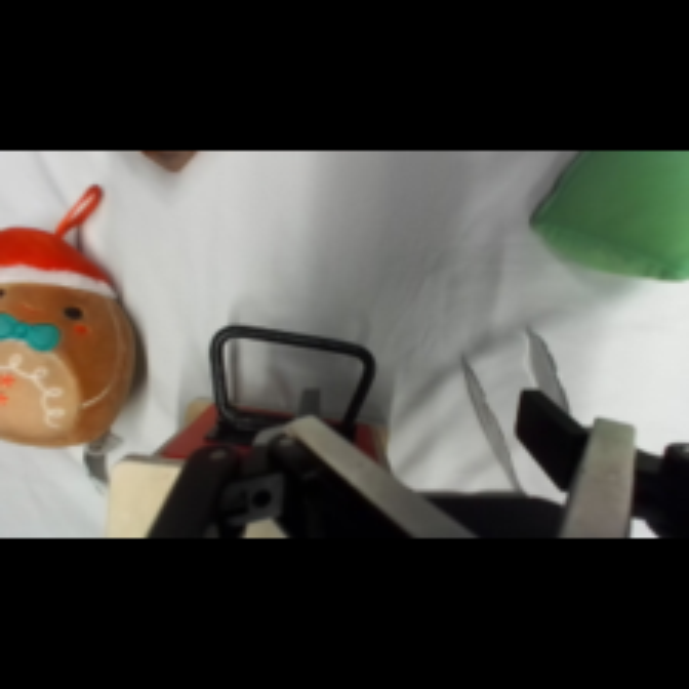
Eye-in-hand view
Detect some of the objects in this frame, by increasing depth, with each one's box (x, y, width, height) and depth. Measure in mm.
green fabric object: [0, 314, 62, 40], 217 mm
gingerbread plush toy: [0, 188, 135, 258], 222 mm
green fabric object: [532, 151, 157, 129], 247 mm

